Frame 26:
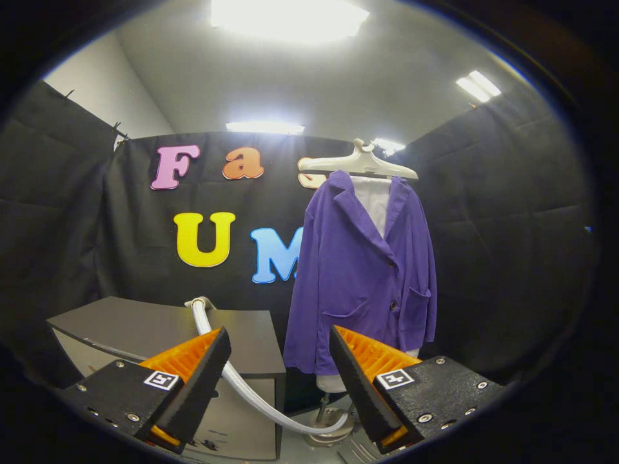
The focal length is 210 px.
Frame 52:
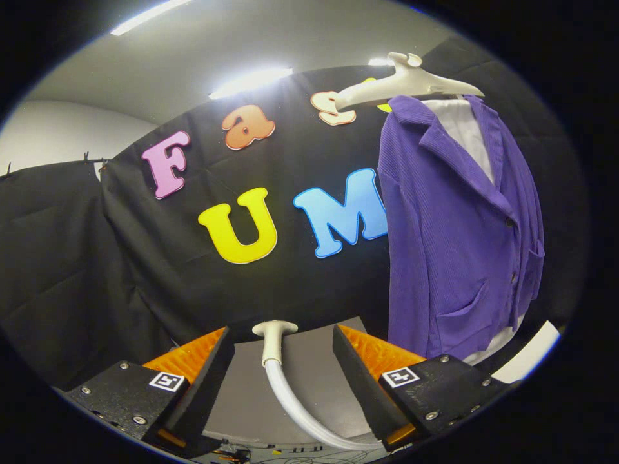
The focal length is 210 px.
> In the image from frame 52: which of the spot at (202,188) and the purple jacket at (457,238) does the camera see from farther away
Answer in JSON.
{"answer": "spot at (202,188)"}
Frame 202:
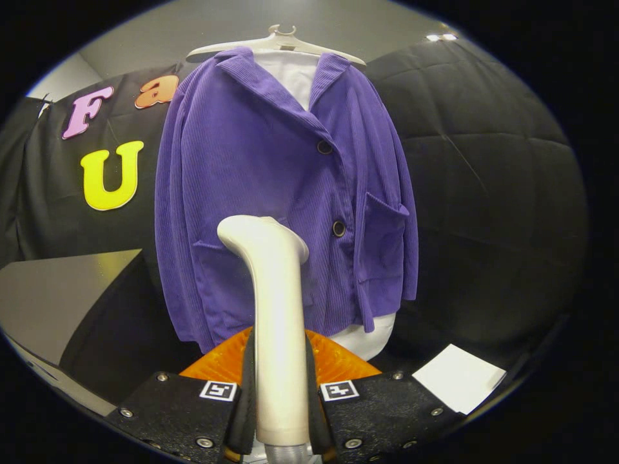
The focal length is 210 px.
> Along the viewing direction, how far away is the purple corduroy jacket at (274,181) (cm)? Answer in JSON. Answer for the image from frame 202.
{"answer_cm": 26.1}
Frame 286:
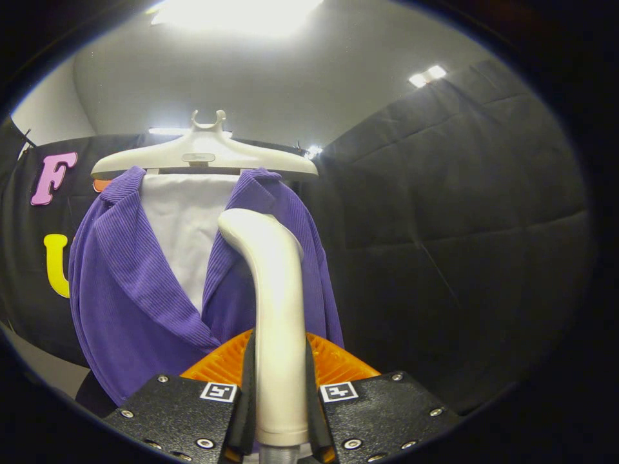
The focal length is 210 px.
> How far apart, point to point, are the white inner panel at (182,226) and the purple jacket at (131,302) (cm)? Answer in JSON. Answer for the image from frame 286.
{"answer_cm": 12.4}
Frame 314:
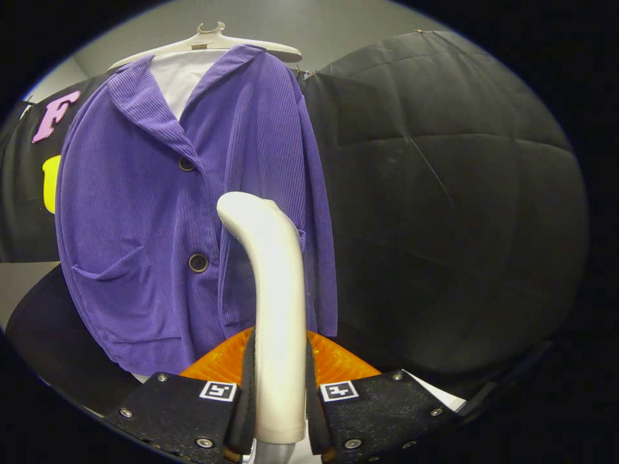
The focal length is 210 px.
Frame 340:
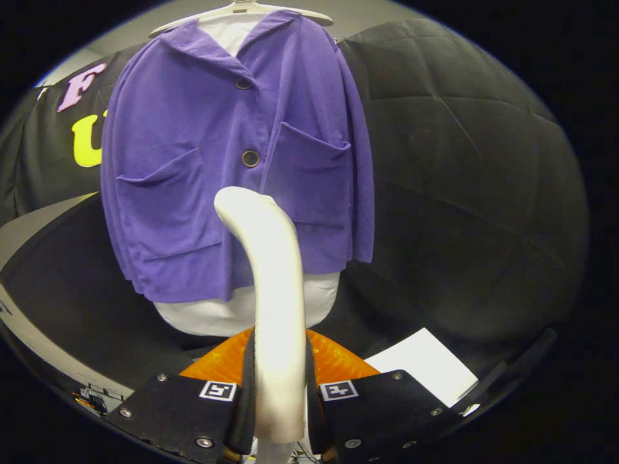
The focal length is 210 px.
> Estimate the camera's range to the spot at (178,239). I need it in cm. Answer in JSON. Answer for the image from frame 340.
{"answer_cm": 25.2}
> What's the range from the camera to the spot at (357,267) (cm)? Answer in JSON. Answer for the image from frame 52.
{"answer_cm": 86.3}
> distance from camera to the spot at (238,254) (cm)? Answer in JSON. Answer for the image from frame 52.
{"answer_cm": 80.2}
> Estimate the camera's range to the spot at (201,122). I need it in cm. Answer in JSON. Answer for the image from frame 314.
{"answer_cm": 19.3}
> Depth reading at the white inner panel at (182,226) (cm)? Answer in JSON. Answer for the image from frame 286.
{"answer_cm": 22.0}
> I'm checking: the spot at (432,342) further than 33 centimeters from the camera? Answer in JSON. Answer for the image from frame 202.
{"answer": true}
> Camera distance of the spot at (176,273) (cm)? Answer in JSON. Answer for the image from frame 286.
{"answer_cm": 19.9}
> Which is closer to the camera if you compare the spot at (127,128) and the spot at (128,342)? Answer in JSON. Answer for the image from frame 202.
{"answer": "spot at (128,342)"}
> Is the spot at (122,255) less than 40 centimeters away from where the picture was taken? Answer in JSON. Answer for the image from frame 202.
{"answer": true}
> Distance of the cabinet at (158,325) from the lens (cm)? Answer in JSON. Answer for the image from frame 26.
{"answer_cm": 33.0}
